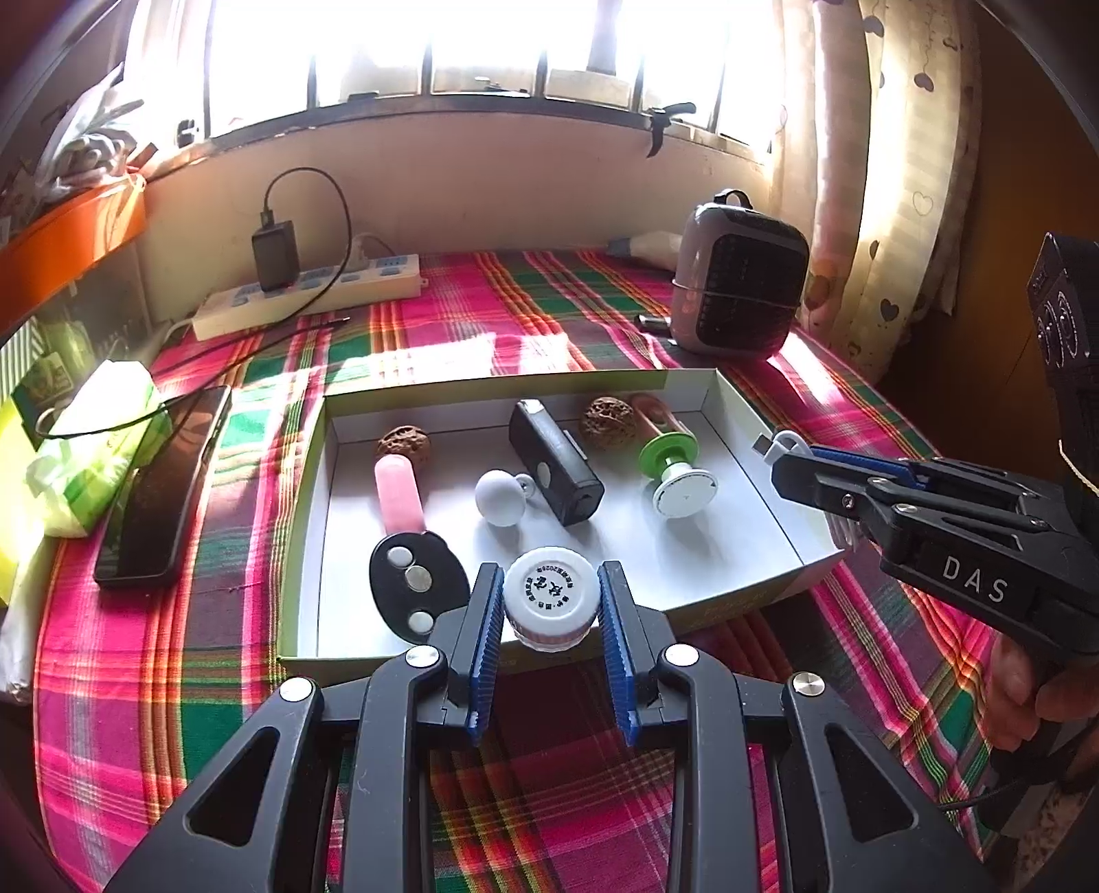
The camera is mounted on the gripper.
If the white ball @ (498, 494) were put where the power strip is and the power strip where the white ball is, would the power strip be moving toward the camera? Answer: Yes
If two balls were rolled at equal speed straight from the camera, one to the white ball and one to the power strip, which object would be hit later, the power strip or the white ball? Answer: The power strip
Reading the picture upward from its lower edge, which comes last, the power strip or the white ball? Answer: The power strip
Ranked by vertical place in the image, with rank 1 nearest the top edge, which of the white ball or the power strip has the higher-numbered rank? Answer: The white ball
